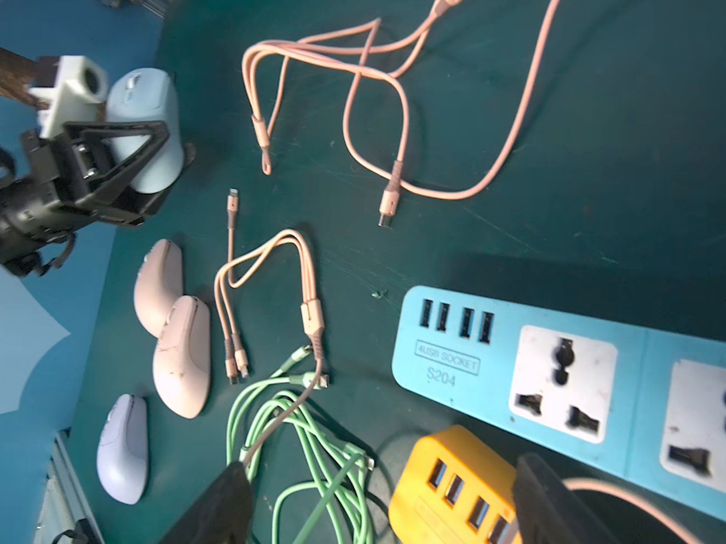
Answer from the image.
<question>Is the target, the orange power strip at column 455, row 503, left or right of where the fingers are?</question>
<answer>Should be right.</answer>
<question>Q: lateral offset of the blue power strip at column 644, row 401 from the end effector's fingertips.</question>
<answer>Looks like 0.092 m to the right.</answer>
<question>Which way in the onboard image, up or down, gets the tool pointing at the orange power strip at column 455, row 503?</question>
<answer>The gripper should go down.</answer>
